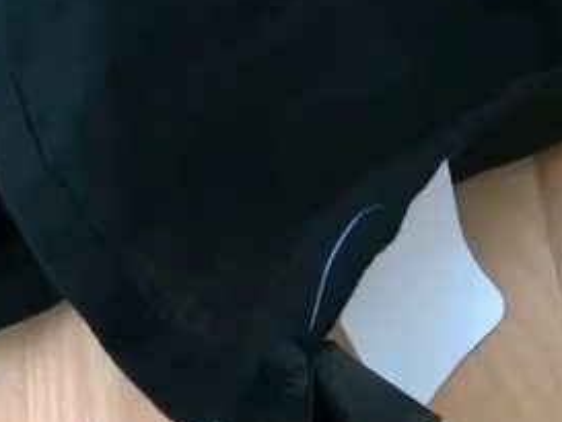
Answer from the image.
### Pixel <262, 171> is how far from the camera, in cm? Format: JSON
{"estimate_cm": 17.2}

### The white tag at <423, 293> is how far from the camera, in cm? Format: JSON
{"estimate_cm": 15.6}

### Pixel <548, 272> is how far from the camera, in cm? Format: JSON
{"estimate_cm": 16.0}

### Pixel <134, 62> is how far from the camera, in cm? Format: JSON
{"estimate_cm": 18.0}

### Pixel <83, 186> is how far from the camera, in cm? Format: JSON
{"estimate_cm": 17.5}

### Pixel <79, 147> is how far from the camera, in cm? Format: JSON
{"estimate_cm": 17.7}

